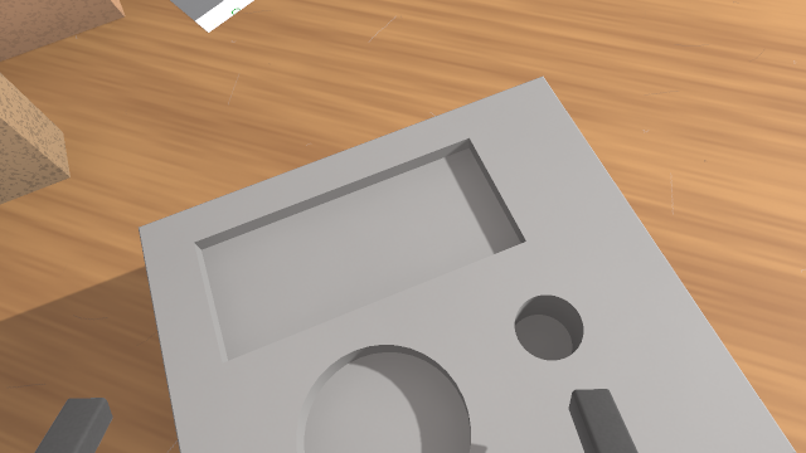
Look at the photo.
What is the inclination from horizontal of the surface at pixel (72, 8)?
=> 71 degrees
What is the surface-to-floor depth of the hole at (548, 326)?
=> 1.9 cm
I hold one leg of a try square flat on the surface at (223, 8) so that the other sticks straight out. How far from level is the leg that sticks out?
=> 90 degrees
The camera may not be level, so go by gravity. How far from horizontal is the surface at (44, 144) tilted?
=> 90 degrees
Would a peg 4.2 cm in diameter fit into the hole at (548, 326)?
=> No
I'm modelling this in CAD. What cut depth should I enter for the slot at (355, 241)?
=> 0.6 cm
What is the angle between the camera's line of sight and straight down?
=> 27 degrees
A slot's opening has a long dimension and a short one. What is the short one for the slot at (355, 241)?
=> 4.4 cm
